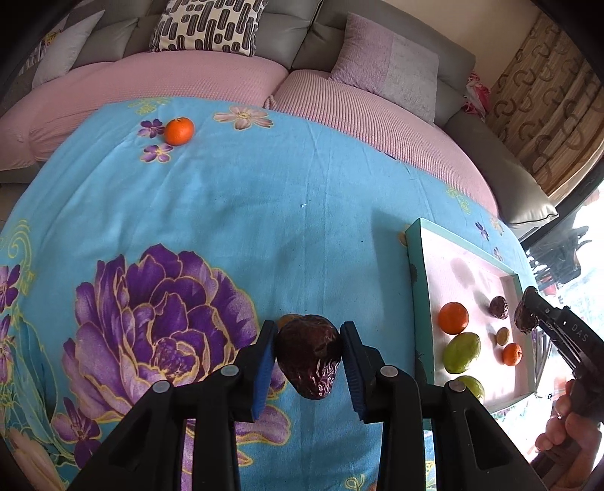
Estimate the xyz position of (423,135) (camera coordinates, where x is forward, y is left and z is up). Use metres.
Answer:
(0.518, -0.332, 0.372)

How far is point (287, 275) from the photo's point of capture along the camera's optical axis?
195mm

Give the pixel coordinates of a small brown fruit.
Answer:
(285, 321)

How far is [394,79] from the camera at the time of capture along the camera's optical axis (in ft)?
1.756

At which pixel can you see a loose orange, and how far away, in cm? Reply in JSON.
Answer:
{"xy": [179, 131], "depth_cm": 21.1}

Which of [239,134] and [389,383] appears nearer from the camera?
[389,383]

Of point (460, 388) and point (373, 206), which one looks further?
point (373, 206)

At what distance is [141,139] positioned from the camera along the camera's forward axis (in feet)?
0.679

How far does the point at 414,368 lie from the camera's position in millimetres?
192

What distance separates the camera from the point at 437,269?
10.39 inches

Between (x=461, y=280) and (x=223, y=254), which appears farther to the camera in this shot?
(x=461, y=280)

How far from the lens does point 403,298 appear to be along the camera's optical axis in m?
0.226

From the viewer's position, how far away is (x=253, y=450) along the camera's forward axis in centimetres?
12.0

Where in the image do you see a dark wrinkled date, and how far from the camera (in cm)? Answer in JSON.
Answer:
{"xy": [308, 354], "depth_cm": 10.4}

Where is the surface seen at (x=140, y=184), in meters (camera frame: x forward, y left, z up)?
(0.182, 0.170, 0.084)

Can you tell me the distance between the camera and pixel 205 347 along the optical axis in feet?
0.480

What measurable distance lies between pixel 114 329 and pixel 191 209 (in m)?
0.126

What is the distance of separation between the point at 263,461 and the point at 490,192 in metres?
0.861

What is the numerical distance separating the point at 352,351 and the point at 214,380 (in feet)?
0.187

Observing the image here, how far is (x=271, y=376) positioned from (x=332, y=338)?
7.3 centimetres
